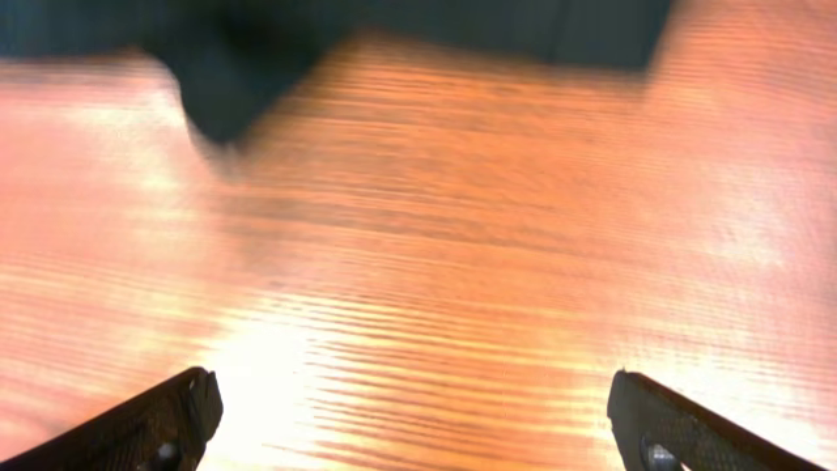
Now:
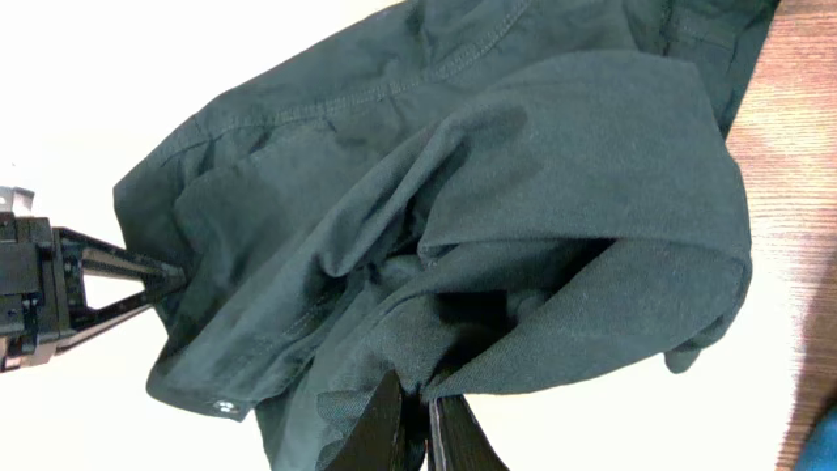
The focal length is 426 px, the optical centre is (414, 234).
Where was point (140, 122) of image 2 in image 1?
out of view
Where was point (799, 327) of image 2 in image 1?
out of view
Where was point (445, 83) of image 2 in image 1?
out of view
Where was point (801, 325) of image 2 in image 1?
out of view
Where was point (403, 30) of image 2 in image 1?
out of view
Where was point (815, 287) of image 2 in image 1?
out of view
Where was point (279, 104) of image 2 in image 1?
out of view
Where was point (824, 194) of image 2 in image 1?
out of view
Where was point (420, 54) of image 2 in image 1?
out of view
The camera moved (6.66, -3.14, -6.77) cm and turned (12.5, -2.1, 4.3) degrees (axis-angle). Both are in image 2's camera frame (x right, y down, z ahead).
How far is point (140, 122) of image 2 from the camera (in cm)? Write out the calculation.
Match in image 1: out of view, so can't triangulate
Depth by eye ≈ 35.4 cm
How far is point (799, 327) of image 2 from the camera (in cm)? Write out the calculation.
Match in image 1: out of view, so can't triangulate
Depth by eye ≈ 26.6 cm
